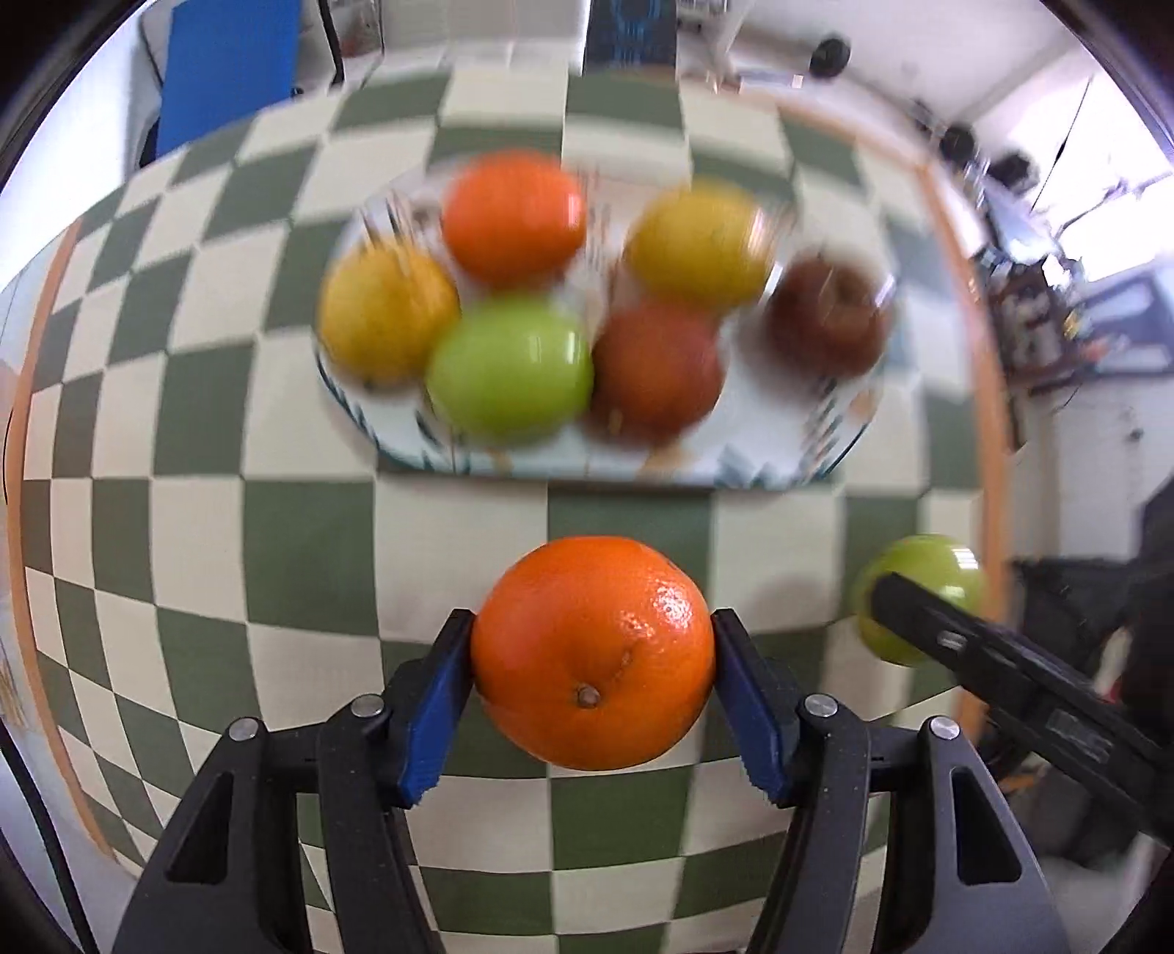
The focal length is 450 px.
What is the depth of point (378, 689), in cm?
17.9
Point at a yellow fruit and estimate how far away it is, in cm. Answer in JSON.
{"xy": [389, 303], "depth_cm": 13.1}
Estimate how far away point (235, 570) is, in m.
0.17
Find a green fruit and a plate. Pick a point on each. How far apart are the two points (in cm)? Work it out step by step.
Green fruit: pixel (511, 372), depth ≈ 13.9 cm
Plate: pixel (780, 428), depth ≈ 19.7 cm
Difference across the image ≈ 11.4 cm
Depth difference = 19.7 − 13.9 = 5.8 cm
Distance = √(difference across the image² + depth difference²) = √(11.4² + 5.8²) = 12.8 cm
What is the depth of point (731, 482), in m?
0.18
